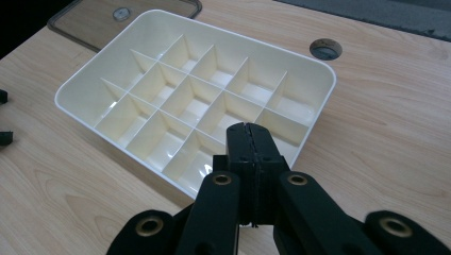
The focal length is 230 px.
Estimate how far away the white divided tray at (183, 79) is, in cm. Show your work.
True size ≈ 20.8 cm
Opposite edges: (153, 170), (226, 31)
Size in pixels = √((226 - 153)² + (170 - 31)²) = 157 px
Distance = focal length · true size / size in pixels = 230 · 20.8 / 157 = 30.5 cm
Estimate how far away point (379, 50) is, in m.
0.356
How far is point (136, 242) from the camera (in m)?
0.052
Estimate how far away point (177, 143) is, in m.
0.316
